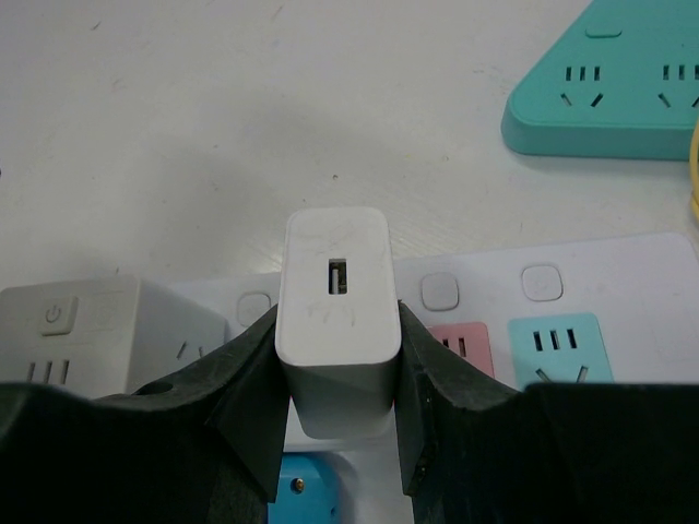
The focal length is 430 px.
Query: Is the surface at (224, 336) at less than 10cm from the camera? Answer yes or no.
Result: No
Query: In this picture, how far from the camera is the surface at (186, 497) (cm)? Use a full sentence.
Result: Along the camera's viewing axis, the surface at (186, 497) is 6.2cm out.
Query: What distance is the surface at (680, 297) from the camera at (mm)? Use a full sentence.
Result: From the viewpoint of this photo, the surface at (680, 297) is 163mm away.
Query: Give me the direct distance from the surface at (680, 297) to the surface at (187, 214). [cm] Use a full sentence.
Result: The distance of the surface at (680, 297) from the surface at (187, 214) is about 25.3cm.
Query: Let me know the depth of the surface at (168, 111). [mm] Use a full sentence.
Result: Measured from the camera, the surface at (168, 111) is 302mm away.
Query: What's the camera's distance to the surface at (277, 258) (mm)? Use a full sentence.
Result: Seen from the camera, the surface at (277, 258) lies at a depth of 238mm.
